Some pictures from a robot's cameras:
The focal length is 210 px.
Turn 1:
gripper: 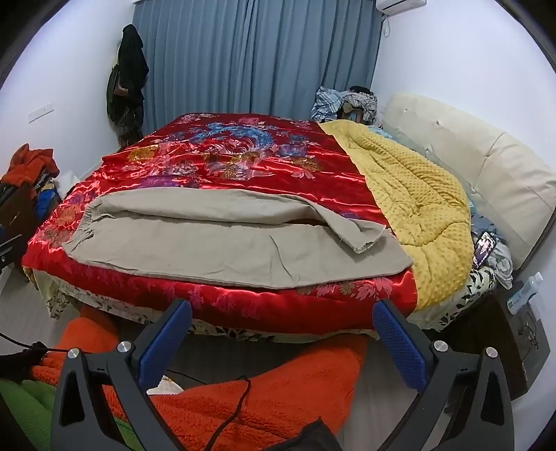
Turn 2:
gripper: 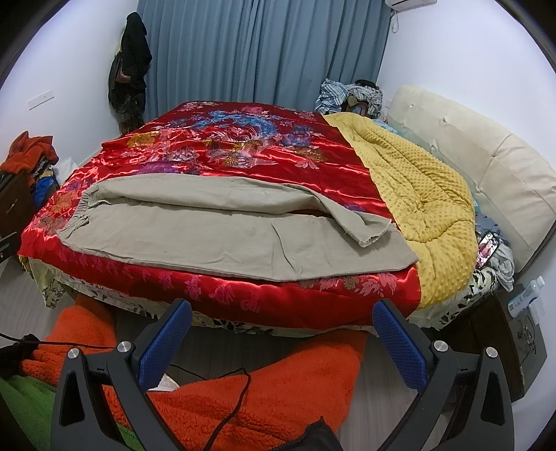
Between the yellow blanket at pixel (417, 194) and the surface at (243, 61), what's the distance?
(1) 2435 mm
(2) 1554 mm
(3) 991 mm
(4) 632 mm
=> 1
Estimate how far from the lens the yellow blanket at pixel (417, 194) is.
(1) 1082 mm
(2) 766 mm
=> 2
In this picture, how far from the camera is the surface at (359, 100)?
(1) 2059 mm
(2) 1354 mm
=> 1
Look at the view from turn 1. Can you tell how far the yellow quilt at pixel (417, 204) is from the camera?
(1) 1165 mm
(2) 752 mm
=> 2
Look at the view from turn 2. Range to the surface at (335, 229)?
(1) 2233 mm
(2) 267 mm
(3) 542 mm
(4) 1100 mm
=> 3
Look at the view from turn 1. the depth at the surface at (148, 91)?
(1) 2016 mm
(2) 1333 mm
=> 1
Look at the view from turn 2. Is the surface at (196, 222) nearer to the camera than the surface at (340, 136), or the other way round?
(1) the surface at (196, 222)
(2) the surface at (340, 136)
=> 1
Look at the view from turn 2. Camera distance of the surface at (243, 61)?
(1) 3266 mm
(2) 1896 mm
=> 2
